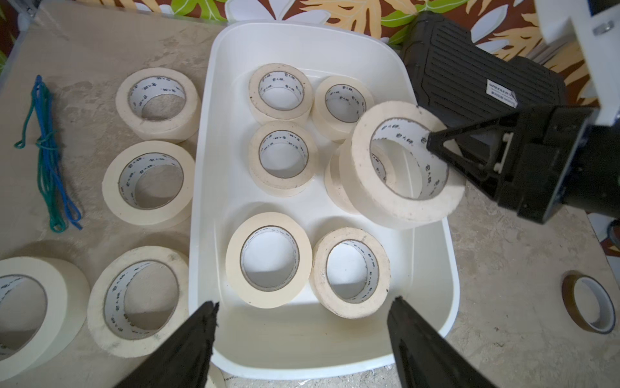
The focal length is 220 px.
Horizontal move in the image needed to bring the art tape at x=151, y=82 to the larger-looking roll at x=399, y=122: right.
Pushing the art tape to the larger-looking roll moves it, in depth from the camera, closer
